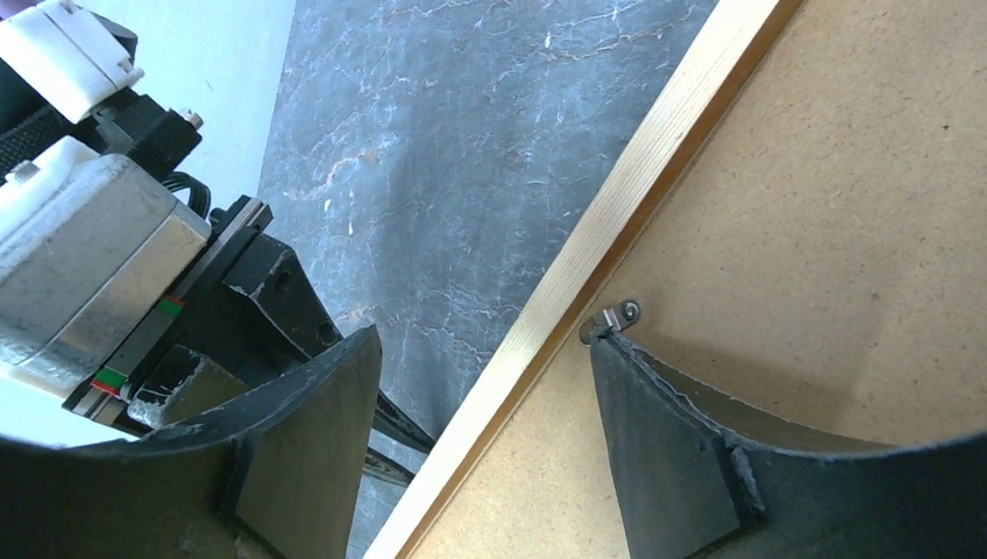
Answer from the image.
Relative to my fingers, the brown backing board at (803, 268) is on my right.
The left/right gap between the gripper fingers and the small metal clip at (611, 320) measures 3.8 centimetres to the right.
